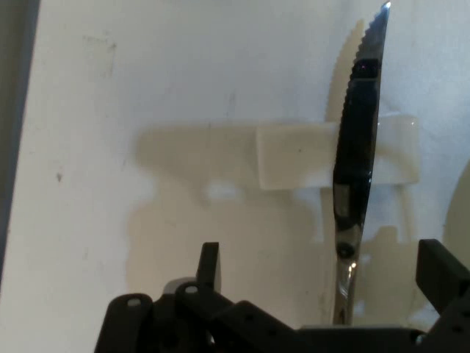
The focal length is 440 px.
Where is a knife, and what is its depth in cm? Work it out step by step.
Location: (356, 148)
Opposite edges: (335, 160), (373, 164)
Span in pixels = √((373 − 335)² + (164 − 160)²) = 38 px
Real span ≈ 1.7 cm
Distance = focal length × real span / span in pixels = 440 × 1.7 / 38 = 19.7 cm
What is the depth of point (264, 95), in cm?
22.7
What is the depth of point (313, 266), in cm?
23.4
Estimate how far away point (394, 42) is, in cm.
21.4
